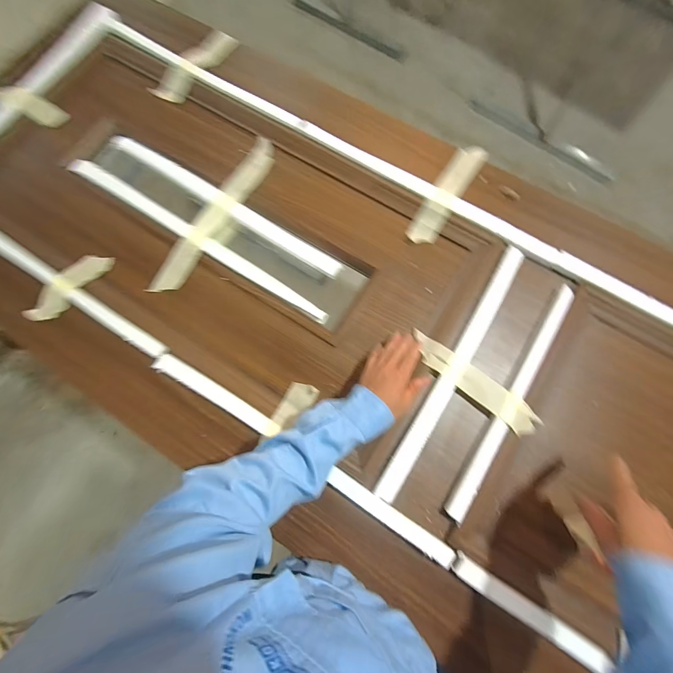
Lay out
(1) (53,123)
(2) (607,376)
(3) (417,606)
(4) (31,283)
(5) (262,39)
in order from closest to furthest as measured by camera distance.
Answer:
(3) (417,606) < (2) (607,376) < (4) (31,283) < (1) (53,123) < (5) (262,39)

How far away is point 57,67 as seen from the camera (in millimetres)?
728

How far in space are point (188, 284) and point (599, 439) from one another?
826 millimetres

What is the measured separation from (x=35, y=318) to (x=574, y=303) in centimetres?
99.0

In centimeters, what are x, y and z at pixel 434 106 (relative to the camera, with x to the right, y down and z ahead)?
(51.3, -120.9, 168.8)

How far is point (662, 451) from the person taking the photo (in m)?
0.550

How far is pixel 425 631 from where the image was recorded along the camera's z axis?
1.589ft

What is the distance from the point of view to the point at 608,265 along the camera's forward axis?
0.603 m

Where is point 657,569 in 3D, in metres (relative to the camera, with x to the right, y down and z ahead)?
(0.323, 0.235, 0.324)

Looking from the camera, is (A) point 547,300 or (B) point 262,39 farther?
(B) point 262,39

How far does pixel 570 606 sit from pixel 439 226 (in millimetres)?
658

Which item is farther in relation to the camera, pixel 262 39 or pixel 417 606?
pixel 262 39

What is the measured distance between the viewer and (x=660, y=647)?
11.87 inches

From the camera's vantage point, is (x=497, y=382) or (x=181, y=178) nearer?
(x=497, y=382)

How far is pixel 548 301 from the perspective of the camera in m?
0.590

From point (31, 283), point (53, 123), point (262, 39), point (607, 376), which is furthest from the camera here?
point (262, 39)

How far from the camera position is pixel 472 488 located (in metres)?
0.516

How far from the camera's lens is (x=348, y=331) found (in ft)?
1.979

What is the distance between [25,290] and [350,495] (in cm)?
72.9

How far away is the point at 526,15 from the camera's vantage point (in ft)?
6.121

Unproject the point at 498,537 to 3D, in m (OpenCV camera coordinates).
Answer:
(0.258, 0.320, 0.512)

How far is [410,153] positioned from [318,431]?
25.56 inches

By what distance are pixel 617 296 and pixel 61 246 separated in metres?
1.077
